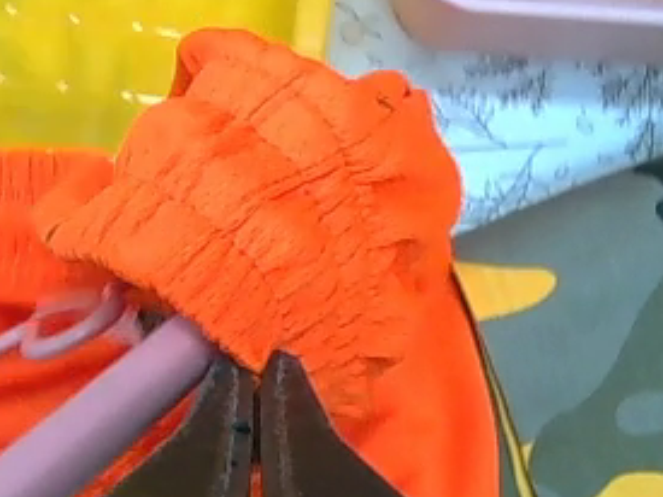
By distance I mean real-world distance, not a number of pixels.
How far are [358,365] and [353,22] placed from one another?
241 mm

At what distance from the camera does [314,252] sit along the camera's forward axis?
0.160 meters

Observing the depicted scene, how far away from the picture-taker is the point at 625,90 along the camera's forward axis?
382 mm

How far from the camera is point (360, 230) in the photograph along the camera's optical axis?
16.7cm

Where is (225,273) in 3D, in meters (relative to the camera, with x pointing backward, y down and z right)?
(-0.153, 0.004, -0.017)

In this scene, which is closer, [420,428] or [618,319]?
[420,428]

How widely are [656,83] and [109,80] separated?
0.216m

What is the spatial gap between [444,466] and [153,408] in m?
0.180

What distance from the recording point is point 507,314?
0.335 metres

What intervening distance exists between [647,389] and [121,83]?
22.6 centimetres

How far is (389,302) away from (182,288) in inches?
1.49

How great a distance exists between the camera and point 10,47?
36.7 centimetres

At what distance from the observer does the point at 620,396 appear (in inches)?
13.38

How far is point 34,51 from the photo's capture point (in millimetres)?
367

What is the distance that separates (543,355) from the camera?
336 mm

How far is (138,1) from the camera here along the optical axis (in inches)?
14.61

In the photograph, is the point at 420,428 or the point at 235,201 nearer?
the point at 235,201

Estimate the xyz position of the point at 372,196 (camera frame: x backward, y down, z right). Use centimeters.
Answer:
(-17.0, -0.9, 0.7)

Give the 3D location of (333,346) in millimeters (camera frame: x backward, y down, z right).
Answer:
(-160, 16, 0)

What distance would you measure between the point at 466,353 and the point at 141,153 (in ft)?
0.607

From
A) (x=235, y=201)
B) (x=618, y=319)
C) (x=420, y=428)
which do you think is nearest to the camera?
(x=235, y=201)

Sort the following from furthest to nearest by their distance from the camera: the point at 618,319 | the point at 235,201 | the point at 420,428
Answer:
the point at 618,319 → the point at 420,428 → the point at 235,201
